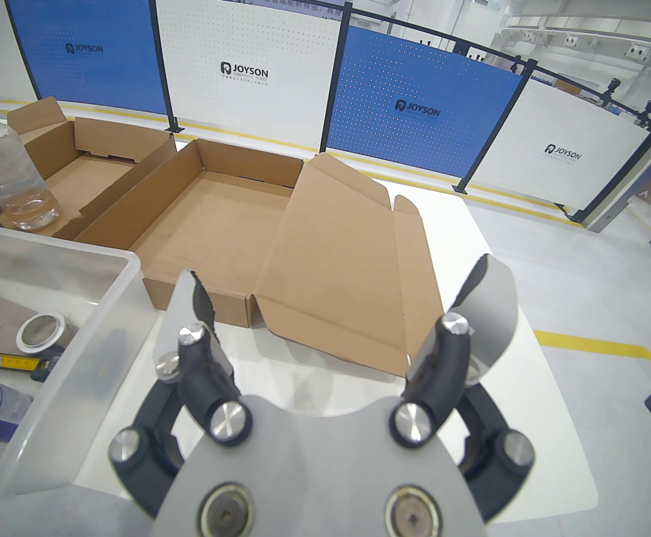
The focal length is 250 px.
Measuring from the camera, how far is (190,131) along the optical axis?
7.726 ft

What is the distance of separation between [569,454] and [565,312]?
6.027 feet

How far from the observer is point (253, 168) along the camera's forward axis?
19.00 inches

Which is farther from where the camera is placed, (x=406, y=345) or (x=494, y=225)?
(x=494, y=225)

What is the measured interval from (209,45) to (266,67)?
481mm

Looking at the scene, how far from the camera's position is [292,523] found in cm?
4.4

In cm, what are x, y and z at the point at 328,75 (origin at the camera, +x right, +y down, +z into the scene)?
(4.1, -149.8, 195.0)

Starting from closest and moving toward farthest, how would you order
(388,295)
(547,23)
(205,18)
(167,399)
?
(167,399) → (388,295) → (205,18) → (547,23)

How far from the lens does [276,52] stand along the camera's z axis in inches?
73.67

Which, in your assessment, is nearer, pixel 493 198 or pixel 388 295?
pixel 388 295

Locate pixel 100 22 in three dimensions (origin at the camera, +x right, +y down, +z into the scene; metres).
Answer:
(-1.849, -1.956, 1.748)

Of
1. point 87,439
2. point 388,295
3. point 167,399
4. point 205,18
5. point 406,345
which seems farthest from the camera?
point 205,18

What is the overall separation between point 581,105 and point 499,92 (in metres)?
0.72

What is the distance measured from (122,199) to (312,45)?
2.18 meters

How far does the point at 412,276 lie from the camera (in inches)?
15.44

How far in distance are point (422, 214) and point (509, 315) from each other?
49.3 cm

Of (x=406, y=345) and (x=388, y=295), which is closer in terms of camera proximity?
(x=406, y=345)

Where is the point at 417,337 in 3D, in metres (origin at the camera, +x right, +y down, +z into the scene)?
(0.124, 0.106, 0.319)

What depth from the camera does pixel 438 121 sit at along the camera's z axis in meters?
2.10

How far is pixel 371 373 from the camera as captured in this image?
283 mm

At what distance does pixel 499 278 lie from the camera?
0.09 m

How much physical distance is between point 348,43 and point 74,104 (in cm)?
281.3

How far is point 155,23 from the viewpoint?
5.789ft
